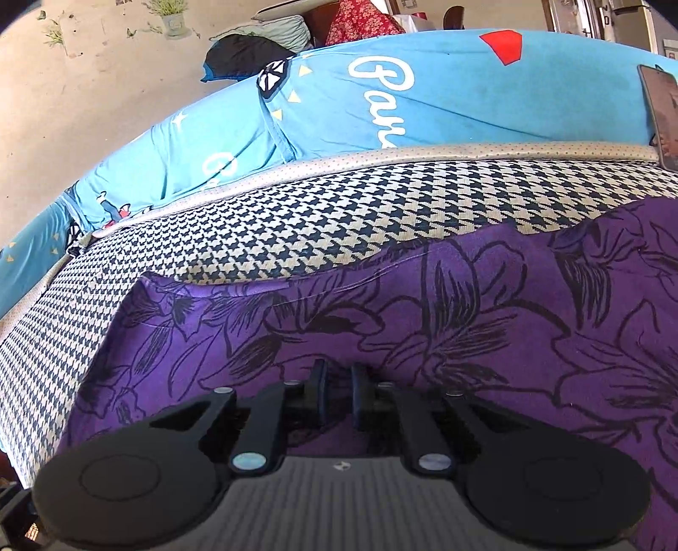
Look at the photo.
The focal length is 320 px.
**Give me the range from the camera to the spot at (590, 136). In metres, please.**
about 0.277 metres

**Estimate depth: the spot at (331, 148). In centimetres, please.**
about 41.1 centimetres

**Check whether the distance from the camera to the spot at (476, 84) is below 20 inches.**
yep

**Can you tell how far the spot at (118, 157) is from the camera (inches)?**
about 21.1 inches

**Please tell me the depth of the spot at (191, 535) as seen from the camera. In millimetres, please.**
about 34 millimetres

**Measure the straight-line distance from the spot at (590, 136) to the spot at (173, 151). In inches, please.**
about 26.7 inches

